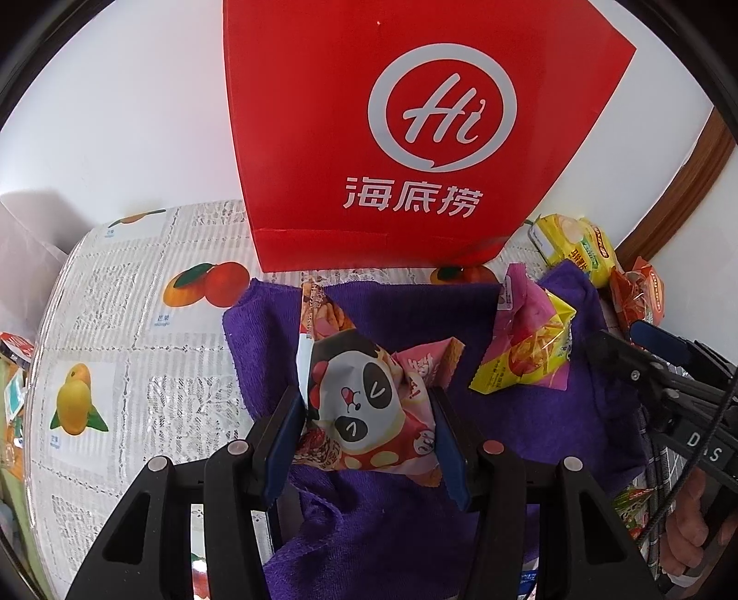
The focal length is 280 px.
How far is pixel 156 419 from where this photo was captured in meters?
0.15

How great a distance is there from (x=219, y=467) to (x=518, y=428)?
21.0cm

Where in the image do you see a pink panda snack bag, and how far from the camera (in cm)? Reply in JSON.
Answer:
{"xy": [365, 406], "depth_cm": 9.3}

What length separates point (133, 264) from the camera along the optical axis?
8.32 inches

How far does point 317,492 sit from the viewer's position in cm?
14.1

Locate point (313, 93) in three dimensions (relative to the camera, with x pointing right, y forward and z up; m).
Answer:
(-0.025, 0.101, 0.108)

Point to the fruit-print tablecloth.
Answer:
[116, 346]

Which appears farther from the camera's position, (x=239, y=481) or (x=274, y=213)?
(x=274, y=213)

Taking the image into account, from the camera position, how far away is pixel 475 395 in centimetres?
19.9

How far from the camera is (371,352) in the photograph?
3.88 inches

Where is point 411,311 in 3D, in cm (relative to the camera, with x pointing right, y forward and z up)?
(3.4, 20.5, 0.7)

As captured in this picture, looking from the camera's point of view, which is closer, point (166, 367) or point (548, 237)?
point (166, 367)

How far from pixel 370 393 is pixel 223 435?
0.13 m

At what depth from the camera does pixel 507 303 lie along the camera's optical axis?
20.0 centimetres

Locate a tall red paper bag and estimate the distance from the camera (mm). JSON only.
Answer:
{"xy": [392, 139], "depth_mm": 130}

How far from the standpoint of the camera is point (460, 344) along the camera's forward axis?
0.12 meters

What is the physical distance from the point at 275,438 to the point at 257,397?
72 millimetres

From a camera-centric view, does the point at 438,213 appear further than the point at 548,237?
No

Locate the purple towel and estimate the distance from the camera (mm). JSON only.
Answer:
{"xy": [531, 416], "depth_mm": 196}

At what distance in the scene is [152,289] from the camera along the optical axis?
0.668 ft

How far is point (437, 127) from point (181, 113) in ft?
0.76
